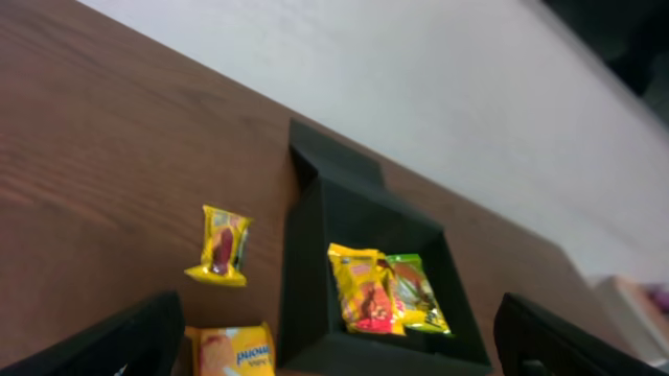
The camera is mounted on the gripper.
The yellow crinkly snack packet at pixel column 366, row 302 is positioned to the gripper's right.
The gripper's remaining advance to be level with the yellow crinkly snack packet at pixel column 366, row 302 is 19.2 centimeters.
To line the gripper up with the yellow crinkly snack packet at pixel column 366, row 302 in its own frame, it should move 3.0 centimeters right and 18.7 centimeters down.
